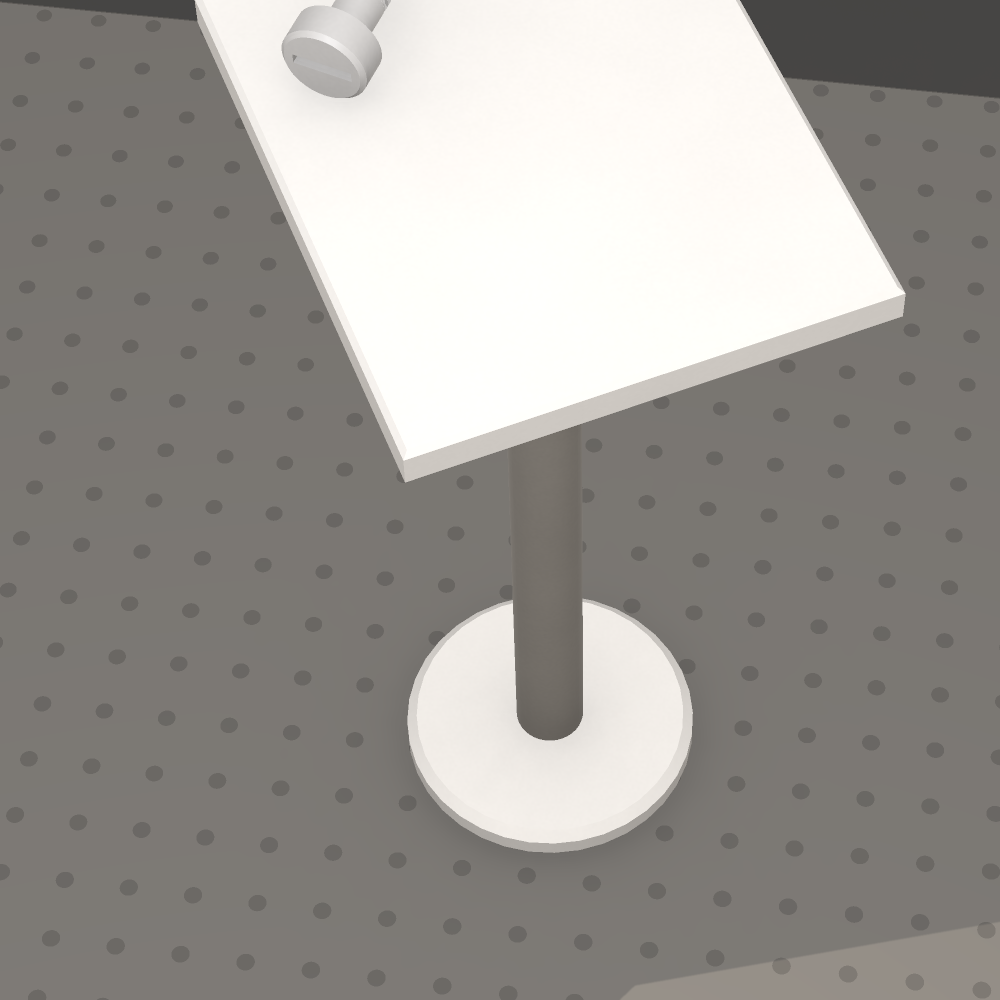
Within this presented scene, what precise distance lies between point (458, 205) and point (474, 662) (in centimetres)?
18.7

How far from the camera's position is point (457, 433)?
21.25 inches

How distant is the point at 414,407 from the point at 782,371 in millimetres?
250

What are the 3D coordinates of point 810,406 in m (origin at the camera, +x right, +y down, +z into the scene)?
(0.068, -0.020, 0.775)

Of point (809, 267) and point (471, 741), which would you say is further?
point (471, 741)

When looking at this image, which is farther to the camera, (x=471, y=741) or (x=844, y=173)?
(x=844, y=173)

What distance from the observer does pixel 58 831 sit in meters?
0.72

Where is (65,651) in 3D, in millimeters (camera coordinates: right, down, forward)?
(-91, 32, 745)

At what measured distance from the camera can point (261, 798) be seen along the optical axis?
725mm

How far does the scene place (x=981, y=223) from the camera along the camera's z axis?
80.2 cm

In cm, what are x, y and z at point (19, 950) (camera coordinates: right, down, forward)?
(-9.6, 9.0, 70.8)

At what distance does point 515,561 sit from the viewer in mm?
672

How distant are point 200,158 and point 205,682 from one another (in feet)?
0.46

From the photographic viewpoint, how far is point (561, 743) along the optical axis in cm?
72.2

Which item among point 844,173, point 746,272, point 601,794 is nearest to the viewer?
point 746,272

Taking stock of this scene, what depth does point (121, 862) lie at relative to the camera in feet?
2.35

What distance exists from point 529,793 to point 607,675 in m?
0.03

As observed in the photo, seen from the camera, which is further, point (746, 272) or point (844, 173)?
point (844, 173)

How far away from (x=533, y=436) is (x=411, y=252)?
0.121 feet

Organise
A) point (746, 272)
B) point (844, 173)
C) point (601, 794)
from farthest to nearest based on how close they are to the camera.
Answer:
point (844, 173)
point (601, 794)
point (746, 272)

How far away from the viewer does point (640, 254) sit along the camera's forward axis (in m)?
0.56

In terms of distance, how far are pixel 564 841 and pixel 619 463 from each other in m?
0.10

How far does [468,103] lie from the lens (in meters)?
0.57
